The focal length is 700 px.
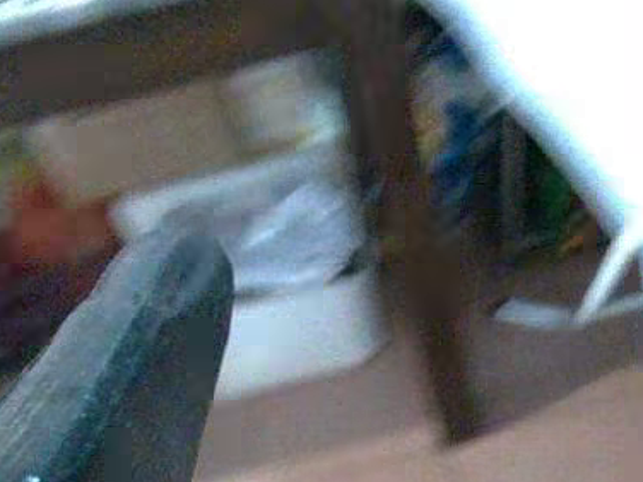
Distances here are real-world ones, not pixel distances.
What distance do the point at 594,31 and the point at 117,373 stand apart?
0.971ft

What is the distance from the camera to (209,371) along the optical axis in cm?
9.3

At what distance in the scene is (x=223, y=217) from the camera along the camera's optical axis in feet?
3.699

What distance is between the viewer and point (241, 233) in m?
1.076

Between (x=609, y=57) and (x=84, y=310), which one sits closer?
(x=84, y=310)

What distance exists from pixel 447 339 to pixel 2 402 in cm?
83.6

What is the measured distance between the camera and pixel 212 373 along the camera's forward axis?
0.096m

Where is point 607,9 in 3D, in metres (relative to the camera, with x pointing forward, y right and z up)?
(0.319, 0.137, 0.111)

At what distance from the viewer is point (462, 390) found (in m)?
0.935

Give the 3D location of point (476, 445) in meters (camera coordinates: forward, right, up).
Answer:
(0.978, 0.220, -0.292)

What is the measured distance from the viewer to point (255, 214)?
110.7 centimetres

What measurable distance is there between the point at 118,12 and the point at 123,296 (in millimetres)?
593

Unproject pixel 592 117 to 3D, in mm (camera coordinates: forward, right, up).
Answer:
(292, 118, 54)

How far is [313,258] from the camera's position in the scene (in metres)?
1.007

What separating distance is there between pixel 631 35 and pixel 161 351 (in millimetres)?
283

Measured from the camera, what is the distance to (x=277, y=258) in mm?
1018

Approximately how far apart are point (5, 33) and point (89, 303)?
58.7cm

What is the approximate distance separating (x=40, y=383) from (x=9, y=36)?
60.2 centimetres

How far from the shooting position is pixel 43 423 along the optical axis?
64 millimetres
